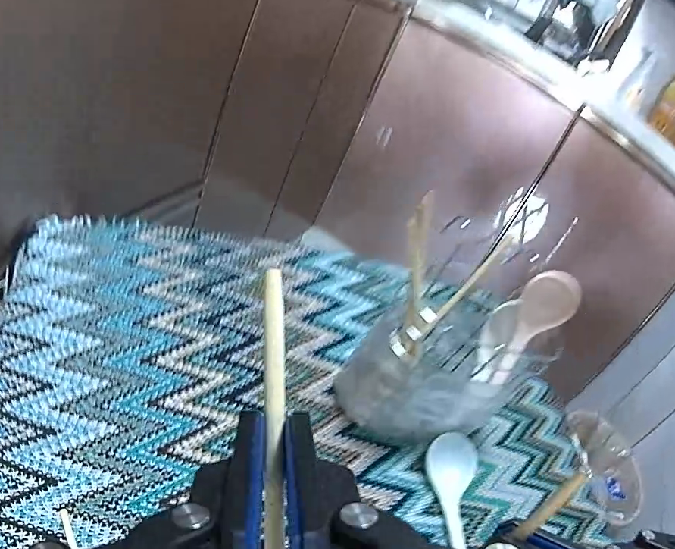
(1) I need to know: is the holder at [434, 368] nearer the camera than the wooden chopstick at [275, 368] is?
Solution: No.
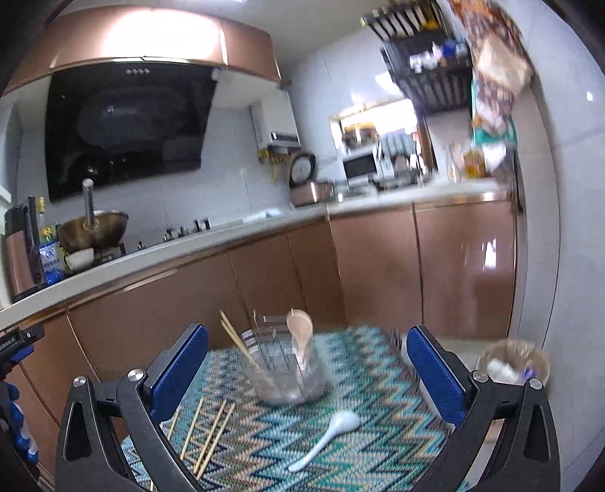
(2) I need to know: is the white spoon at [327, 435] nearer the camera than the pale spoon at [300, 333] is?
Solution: Yes.
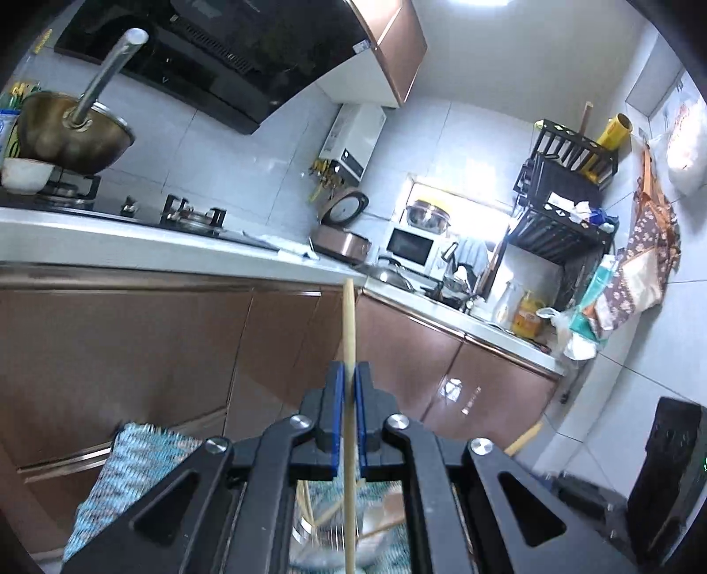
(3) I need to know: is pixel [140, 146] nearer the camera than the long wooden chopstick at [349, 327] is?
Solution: No.
